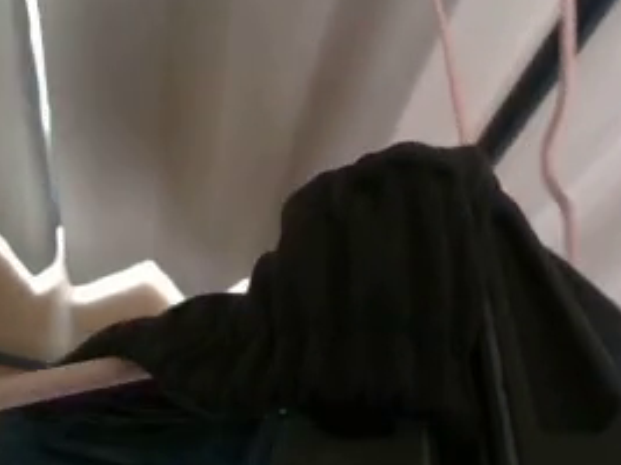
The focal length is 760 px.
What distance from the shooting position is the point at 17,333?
4.317 feet

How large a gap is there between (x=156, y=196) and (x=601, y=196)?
641 mm

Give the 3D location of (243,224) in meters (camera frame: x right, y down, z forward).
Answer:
(-0.097, -0.012, 1.159)

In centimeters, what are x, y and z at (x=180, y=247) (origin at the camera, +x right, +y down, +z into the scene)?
(-20.4, 2.4, 124.0)

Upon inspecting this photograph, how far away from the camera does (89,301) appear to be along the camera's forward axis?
1372 millimetres

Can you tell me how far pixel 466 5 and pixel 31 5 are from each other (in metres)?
0.452

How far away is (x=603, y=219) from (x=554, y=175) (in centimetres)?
13.2

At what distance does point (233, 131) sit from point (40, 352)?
1.974 ft

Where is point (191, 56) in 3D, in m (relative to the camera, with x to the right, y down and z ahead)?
(-0.130, -0.196, 0.865)

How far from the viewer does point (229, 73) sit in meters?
0.839

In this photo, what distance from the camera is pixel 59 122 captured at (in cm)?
96.3

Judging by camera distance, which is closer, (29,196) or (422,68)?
(422,68)

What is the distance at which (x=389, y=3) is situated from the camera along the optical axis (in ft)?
2.436

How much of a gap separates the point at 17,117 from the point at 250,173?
0.970 feet

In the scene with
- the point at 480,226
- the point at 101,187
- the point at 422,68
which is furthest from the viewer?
the point at 101,187

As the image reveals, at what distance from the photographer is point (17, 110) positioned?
968 mm

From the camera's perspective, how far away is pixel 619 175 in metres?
0.895

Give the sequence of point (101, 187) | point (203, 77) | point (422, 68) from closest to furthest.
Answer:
point (422, 68) < point (203, 77) < point (101, 187)

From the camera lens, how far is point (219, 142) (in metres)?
0.949

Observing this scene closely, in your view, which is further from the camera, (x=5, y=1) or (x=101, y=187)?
(x=101, y=187)

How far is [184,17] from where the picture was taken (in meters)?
0.832

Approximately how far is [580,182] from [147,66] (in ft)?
1.760

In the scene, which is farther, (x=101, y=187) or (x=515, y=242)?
(x=101, y=187)
